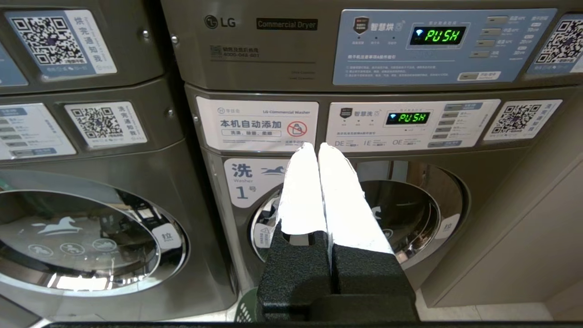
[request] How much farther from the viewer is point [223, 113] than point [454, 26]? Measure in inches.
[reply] 4 inches
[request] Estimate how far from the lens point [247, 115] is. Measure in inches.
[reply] 19 inches
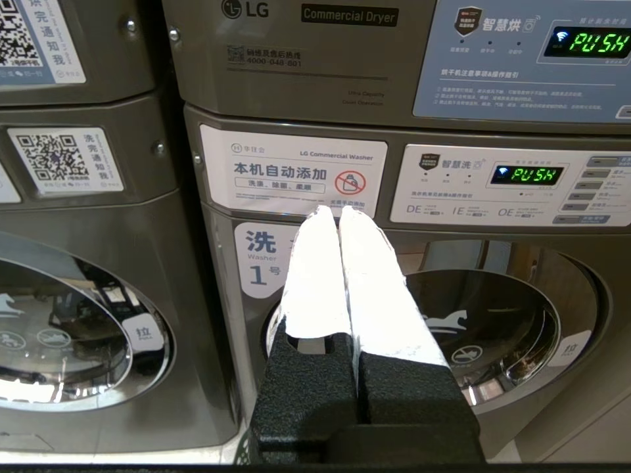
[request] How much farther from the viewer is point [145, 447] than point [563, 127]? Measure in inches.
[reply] 26 inches
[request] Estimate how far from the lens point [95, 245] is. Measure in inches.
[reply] 22 inches
